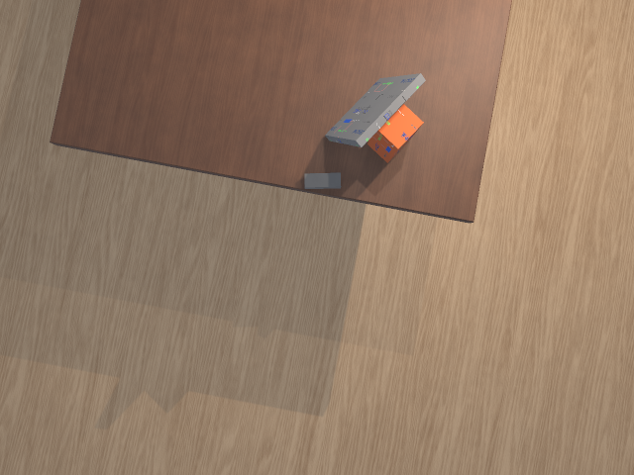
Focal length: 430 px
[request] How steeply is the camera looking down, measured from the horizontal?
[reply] 87 degrees.
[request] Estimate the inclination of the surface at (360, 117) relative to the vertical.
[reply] 27 degrees.
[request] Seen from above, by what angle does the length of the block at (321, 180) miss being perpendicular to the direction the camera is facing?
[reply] 1 degree.
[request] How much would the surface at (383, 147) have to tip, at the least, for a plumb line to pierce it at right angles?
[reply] 90 degrees.
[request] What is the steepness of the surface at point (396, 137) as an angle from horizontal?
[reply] 0 degrees.
